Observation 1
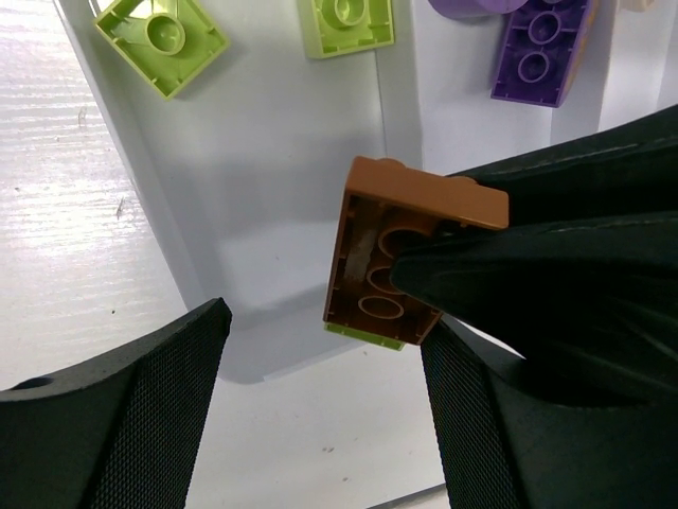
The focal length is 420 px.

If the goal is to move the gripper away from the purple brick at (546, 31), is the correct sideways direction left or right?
Left.
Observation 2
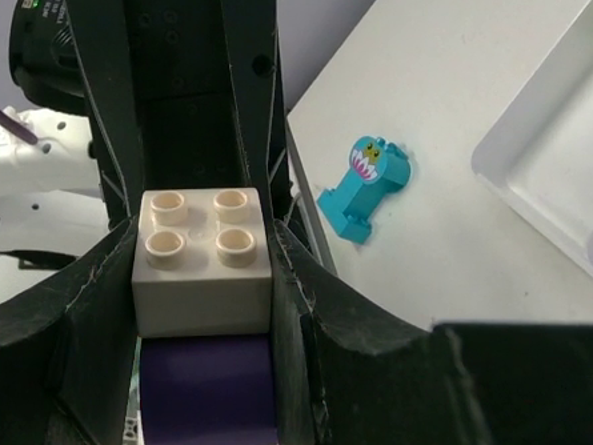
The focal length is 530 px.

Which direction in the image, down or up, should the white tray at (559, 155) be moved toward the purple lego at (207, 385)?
Down.
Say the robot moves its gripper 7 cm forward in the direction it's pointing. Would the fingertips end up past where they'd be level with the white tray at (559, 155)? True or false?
False.
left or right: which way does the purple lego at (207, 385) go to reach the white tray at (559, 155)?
Right.
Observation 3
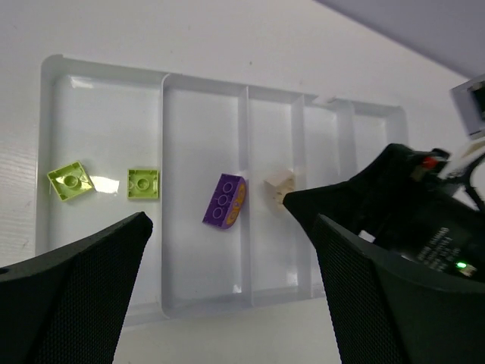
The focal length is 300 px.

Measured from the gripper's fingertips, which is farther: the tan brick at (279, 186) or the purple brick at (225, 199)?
The tan brick.
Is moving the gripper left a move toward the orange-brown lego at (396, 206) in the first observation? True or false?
False.
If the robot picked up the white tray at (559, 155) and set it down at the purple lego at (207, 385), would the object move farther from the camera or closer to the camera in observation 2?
Closer.
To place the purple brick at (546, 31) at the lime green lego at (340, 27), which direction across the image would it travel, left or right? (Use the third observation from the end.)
Left.
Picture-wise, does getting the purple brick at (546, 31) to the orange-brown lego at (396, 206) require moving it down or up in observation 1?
Down.
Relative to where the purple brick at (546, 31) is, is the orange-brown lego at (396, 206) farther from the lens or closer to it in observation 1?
Closer.
